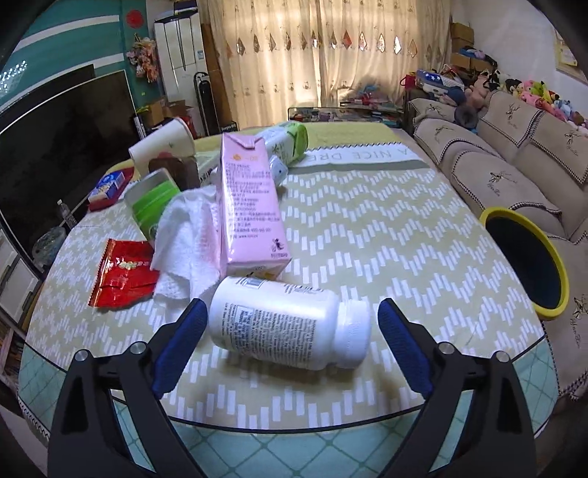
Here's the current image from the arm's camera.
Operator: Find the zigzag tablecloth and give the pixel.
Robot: (386, 228)
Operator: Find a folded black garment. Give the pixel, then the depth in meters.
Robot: Not in frame
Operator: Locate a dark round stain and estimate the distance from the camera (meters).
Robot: No dark round stain in this image
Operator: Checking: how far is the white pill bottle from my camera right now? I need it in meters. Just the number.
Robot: 0.105
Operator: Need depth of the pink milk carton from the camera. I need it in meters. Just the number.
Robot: 0.147
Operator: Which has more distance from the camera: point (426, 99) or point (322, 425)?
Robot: point (426, 99)
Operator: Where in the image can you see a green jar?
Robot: (150, 205)
